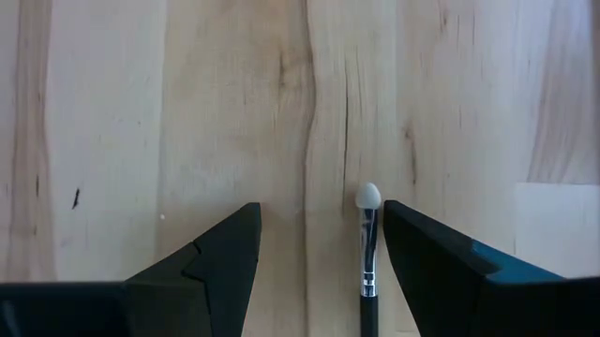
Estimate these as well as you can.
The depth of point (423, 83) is 4.4 in.
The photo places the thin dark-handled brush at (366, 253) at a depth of 4.3 in.
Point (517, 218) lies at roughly 4.3 in from the camera.
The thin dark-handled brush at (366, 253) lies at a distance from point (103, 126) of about 4.2 in.
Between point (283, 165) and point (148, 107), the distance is 2.2 in.
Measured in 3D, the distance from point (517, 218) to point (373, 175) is 2.1 in.
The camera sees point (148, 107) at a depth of 4.5 in.
